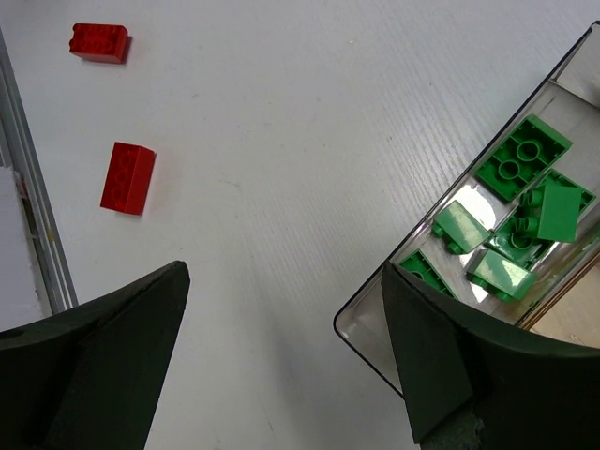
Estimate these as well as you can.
To line up with the green lego at pixel x=534, y=145, the gripper must shift right.
The side of the gripper that the green brick at pixel x=492, y=272 is on is the right.
